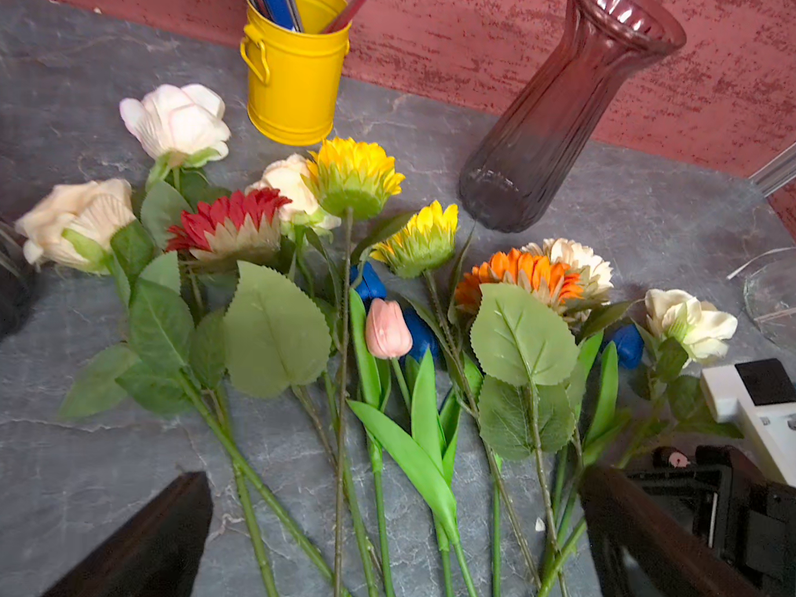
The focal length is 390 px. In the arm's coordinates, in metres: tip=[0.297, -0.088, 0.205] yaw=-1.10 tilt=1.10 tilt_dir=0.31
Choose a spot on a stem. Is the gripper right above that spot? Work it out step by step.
Stem: at (225, 439)
Where the gripper would land: (304, 531)
Offset right in the image ≈ -0.057 m
Offset up in the image ≈ 0.045 m
Image right, in the arm's axes = (cos(yaw), sin(yaw)) = (cos(-1.10), sin(-1.10)) = (0.454, -0.891)
Image up, in the arm's axes = (-sin(yaw), cos(yaw)) = (0.891, 0.454)
Move = offset right · image right + offset up · image up = -0.057 · (0.454, -0.891) + 0.045 · (0.891, 0.454) = (0.014, 0.071) m
New position = tip + move = (0.297, -0.088) + (0.014, 0.071) = (0.311, -0.017) m
Distance to move = √(0.014² + 0.071²) = 0.072 m
Lined up (within 0.02 m)? 0.072 ≥ 0.02, so no
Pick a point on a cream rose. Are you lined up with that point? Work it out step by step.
Cream rose: at (70, 224)
Where the gripper would land: (304, 531)
Offset right in the image ≈ -0.174 m
Offset up in the image ≈ 0.152 m
Image right, in the arm's axes = (cos(yaw), sin(yaw)) = (cos(-1.10), sin(-1.10)) = (0.454, -0.891)
Image up, in the arm's axes = (-sin(yaw), cos(yaw)) = (0.891, 0.454)
Move = offset right · image right + offset up · image up = -0.174 · (0.454, -0.891) + 0.152 · (0.891, 0.454) = (0.056, 0.224) m
New position = tip + move = (0.297, -0.088) + (0.056, 0.224) = (0.353, 0.136) m
Distance to move = √(0.056² + 0.224²) = 0.231 m
Lined up (within 0.02 m)? 0.231 ≥ 0.02, so no
